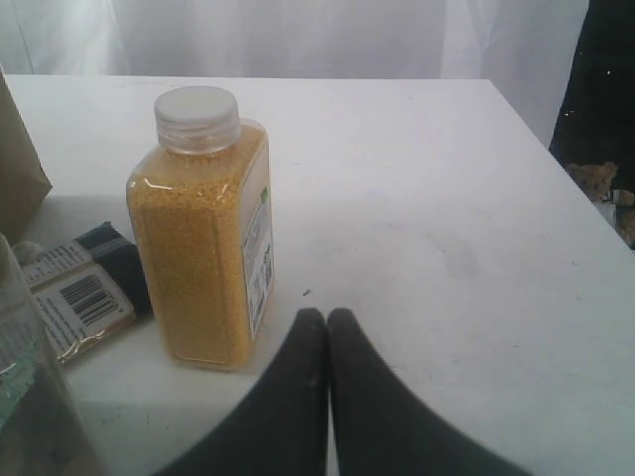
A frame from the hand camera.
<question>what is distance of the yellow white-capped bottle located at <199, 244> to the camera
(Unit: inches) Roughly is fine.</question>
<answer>10 inches</answer>
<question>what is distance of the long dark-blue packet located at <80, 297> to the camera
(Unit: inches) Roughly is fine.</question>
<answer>13 inches</answer>
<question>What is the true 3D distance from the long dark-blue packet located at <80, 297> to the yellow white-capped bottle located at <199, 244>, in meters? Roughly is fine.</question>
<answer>0.13 meters</answer>
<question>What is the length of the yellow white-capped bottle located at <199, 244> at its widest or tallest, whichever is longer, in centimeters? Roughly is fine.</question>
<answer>17 centimeters</answer>
